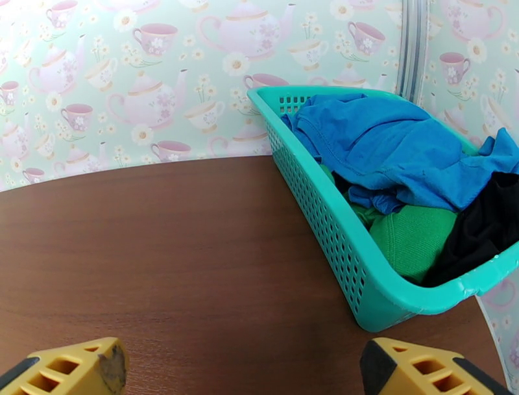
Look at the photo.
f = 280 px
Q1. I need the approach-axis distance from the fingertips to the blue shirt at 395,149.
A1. 0.174 m

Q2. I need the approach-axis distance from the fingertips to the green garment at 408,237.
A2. 0.093 m

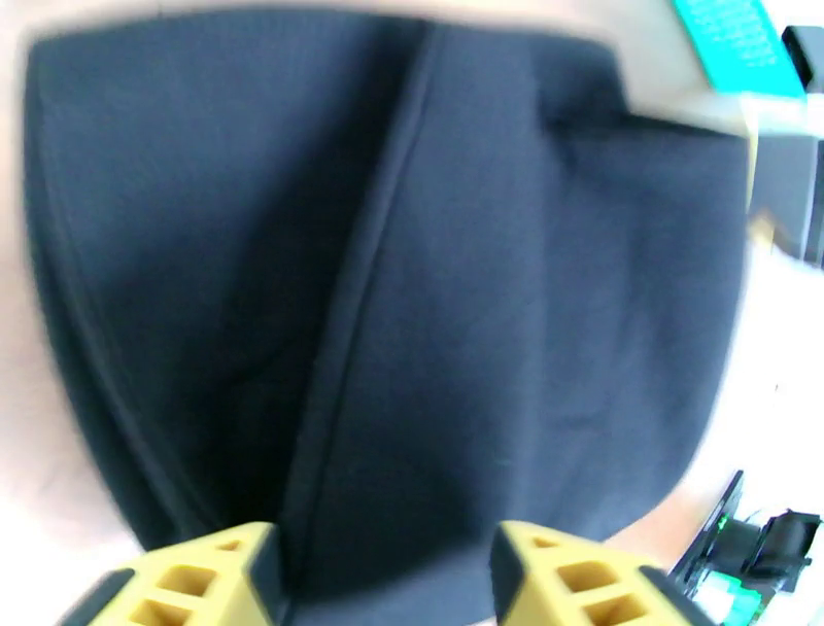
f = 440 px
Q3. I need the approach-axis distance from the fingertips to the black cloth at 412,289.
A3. 0.031 m

